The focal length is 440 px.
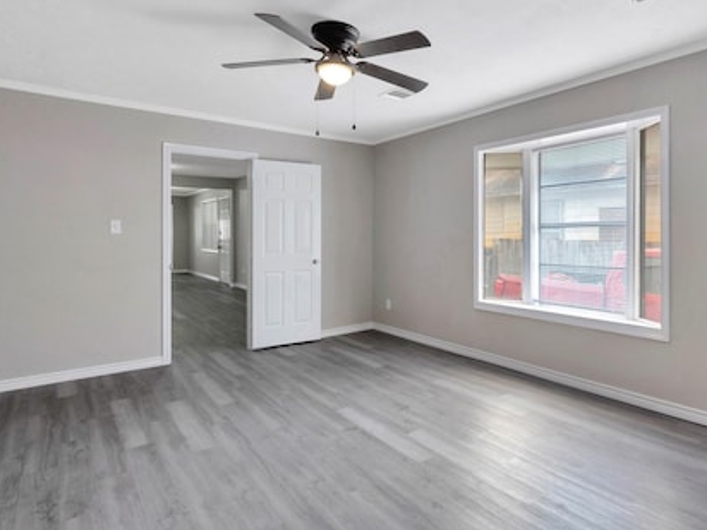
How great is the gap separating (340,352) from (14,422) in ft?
8.67

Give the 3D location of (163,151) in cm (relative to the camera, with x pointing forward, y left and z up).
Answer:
(467, 186, 117)

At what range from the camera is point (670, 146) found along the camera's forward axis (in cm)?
277

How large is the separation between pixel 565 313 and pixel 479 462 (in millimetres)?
1725

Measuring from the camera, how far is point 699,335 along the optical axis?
8.96 feet

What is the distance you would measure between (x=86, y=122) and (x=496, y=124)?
388cm

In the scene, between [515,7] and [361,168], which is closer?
[515,7]

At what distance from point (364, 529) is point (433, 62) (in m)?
2.89

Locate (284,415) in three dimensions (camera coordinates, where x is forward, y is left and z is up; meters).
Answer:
(3.39, 0.46, -1.07)

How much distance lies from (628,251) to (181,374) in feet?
13.5

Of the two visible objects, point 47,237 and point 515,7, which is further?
point 47,237

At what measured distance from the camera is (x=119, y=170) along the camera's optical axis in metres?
4.52

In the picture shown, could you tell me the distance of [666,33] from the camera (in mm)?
2414

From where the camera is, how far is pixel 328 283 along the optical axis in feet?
18.9

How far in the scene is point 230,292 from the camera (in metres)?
9.66

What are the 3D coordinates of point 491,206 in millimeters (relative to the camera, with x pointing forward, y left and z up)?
(4465, -1496, 634)

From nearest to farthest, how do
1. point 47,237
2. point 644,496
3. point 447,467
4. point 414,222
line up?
1. point 644,496
2. point 447,467
3. point 47,237
4. point 414,222

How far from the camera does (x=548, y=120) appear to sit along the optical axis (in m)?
3.63

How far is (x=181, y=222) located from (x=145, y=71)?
1056 cm

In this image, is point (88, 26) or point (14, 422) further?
point (14, 422)

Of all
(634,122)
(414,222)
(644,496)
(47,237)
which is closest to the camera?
(644,496)

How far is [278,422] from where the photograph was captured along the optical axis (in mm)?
3281

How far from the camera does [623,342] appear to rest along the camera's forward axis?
3.19 metres
